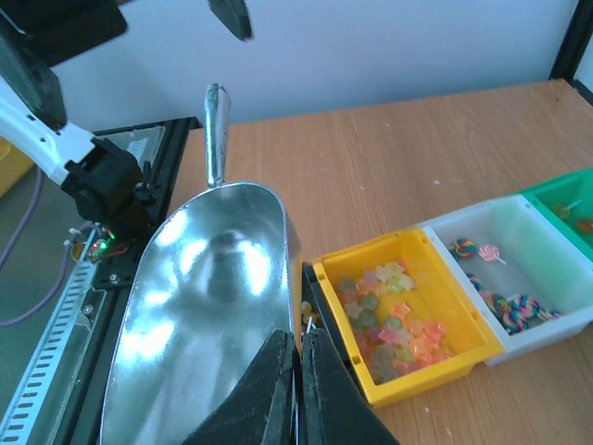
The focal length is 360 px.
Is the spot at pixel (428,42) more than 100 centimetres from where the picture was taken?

No

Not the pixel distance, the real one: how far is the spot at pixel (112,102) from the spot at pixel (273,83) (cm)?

33.4 centimetres

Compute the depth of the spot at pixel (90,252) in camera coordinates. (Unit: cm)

53.7 centimetres

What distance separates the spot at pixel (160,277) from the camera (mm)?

143 millimetres

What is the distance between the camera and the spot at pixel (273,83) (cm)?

71.0 centimetres

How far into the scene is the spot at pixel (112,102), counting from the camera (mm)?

737 millimetres

